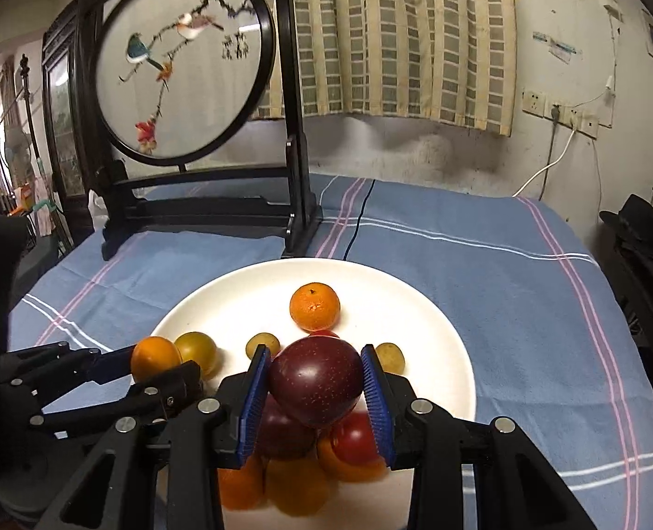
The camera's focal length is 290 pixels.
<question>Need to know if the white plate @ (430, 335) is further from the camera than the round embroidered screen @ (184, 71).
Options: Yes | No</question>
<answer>No</answer>
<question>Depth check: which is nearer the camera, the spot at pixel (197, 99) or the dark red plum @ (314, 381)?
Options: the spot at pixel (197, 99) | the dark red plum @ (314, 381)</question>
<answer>the dark red plum @ (314, 381)</answer>
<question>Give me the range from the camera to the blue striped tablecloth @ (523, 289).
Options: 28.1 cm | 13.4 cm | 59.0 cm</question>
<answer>28.1 cm</answer>
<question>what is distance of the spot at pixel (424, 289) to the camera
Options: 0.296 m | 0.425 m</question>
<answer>0.296 m</answer>
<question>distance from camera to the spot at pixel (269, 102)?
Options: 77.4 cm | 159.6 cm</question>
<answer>77.4 cm</answer>
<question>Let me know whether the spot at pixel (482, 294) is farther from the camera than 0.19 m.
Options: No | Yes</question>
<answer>Yes</answer>
